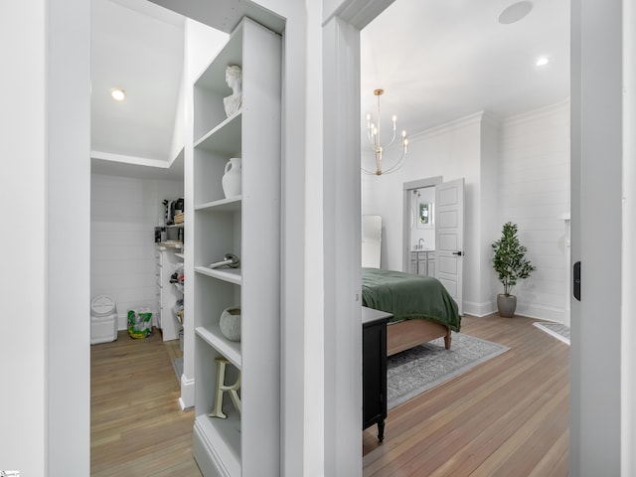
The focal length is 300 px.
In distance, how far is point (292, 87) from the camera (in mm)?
1109

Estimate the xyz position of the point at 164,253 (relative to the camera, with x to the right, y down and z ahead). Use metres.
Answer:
(-1.80, 0.18, 3.48)

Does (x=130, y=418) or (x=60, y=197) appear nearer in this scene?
(x=60, y=197)

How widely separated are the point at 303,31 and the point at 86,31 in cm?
71

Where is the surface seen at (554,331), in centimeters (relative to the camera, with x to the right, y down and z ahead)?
(291, 115, 365)

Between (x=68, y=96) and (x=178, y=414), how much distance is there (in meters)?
2.08

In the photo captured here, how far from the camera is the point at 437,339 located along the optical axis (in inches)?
133

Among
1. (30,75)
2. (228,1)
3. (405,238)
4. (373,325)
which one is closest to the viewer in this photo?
(30,75)

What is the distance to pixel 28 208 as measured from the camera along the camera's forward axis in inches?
27.5

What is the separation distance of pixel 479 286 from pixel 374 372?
138 inches

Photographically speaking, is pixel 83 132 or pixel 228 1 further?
pixel 228 1

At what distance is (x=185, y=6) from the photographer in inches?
42.5

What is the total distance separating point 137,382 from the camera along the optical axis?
8.13ft

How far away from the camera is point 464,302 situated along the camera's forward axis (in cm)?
462

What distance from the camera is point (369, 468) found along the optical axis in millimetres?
1581

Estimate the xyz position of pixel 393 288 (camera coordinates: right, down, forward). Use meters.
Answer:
(0.72, 0.48, 2.85)

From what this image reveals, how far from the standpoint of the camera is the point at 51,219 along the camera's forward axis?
2.37 feet

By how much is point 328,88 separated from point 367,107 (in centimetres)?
328

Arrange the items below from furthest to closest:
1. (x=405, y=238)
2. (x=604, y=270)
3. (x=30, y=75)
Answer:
1. (x=405, y=238)
2. (x=30, y=75)
3. (x=604, y=270)

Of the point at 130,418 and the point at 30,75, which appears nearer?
the point at 30,75

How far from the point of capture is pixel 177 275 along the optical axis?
132 inches

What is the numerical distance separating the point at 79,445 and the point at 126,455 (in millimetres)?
1214

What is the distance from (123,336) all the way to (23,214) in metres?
3.59
